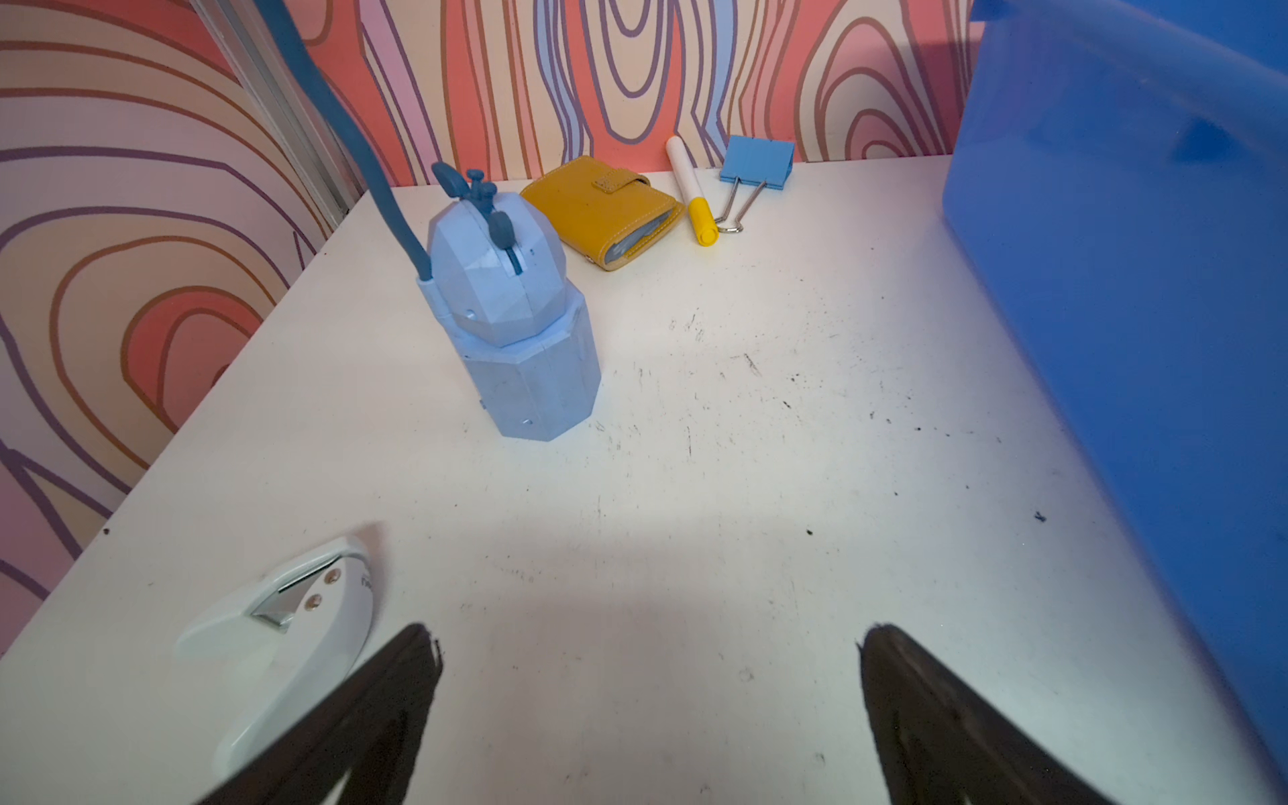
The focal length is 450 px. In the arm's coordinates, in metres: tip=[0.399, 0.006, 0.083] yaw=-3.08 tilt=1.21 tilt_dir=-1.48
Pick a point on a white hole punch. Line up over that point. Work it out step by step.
White hole punch: at (282, 621)
Spot straight below the gripper: (661, 716)
Error right in the image ≈ -0.141 m
Error up in the image ≈ 0.028 m
Image right, in the arm's axes = (cos(yaw), sin(yaw)) = (cos(-3.08), sin(-3.08)) = (-0.998, -0.062)
Image up, in the arm's axes = (-sin(yaw), cos(yaw)) = (0.062, -0.998)
Move = error right × image right + error up × image up = -0.141 × (-0.998, -0.062) + 0.028 × (0.062, -0.998) = (0.142, -0.019) m
Goal = tip + move = (0.399, 0.006) + (0.142, -0.019) = (0.541, -0.013) m
Length of the move = √(0.142² + (-0.019)²) = 0.143 m
Lined up before the move (within 0.02 m)? 0.143 ≥ 0.02, so no
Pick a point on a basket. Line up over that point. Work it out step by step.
Basket: at (1149, 314)
Spot straight below the gripper: (661, 716)
Error right in the image ≈ 0.163 m
Error up in the image ≈ 0.088 m
Image right, in the arm's axes = (cos(yaw), sin(yaw)) = (cos(-3.08), sin(-3.08)) = (-0.998, -0.062)
Image up, in the arm's axes = (-sin(yaw), cos(yaw)) = (0.062, -0.998)
Move = error right × image right + error up × image up = 0.163 × (-0.998, -0.062) + 0.088 × (0.062, -0.998) = (-0.157, -0.098) m
Goal = tip + move = (0.399, 0.006) + (-0.157, -0.098) = (0.242, -0.092) m
Length of the move = √((-0.157)² + (-0.098)²) = 0.185 m
Lined up before the move (within 0.02 m)? 0.185 ≥ 0.02, so no
